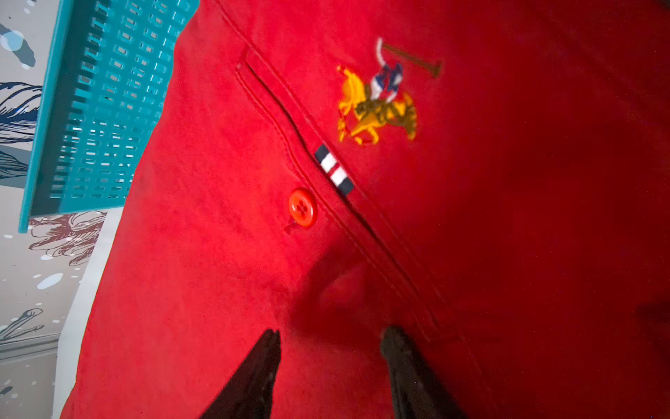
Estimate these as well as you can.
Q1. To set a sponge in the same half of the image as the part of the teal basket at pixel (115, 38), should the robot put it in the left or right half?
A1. left

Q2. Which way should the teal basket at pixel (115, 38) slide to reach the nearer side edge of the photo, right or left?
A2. left

